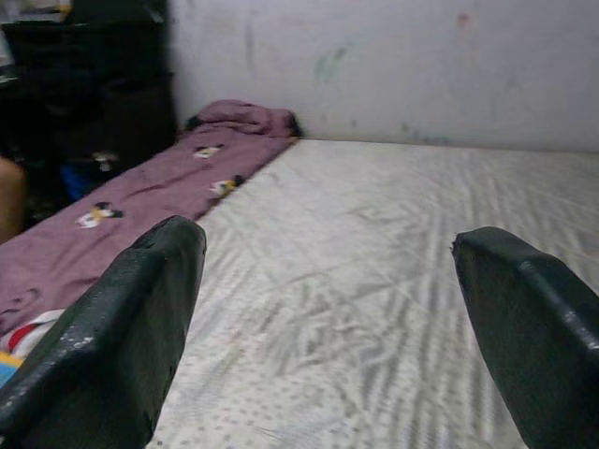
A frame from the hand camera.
In terms of distance to the camera, between the spot at pixel (510, 334) and the spot at pixel (283, 356) the larger belongs to the spot at pixel (283, 356).
In terms of distance to the camera, between the spot at pixel (563, 206) and the spot at pixel (201, 413) the larger belongs to the spot at pixel (563, 206).
In terms of distance to the camera, between the spot at pixel (259, 196) and the spot at pixel (213, 414) the larger belongs to the spot at pixel (259, 196).
The spot at pixel (430, 403) has a depth from the camera of 18.9 inches.
